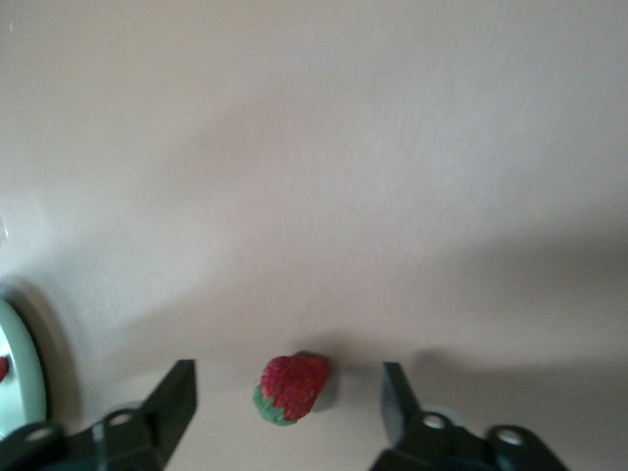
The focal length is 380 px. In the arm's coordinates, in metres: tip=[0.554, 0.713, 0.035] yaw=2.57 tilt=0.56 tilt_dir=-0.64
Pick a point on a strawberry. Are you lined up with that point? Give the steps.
Strawberry: at (292, 380)
Spot straight below the gripper: (297, 371)
Offset right in the image ~ 0.000 m
Offset up in the image ~ -0.004 m
Image right, in the arm's axes = (cos(yaw), sin(yaw)) = (cos(2.57), sin(2.57)) = (-0.841, 0.541)
Image up, in the arm's axes = (-sin(yaw), cos(yaw)) = (-0.541, -0.841)
Move = offset right * image right + offset up * image up = 0.000 * (-0.841, 0.541) + (-0.004) * (-0.541, -0.841) = (0.002, 0.003) m
New position = tip + move = (0.554, 0.713) + (0.002, 0.003) = (0.556, 0.716) m
Distance to move = sqrt(0.002**2 + 0.003**2) = 0.004 m
Lined up (within 0.02 m)? 0.004 < 0.02, so yes
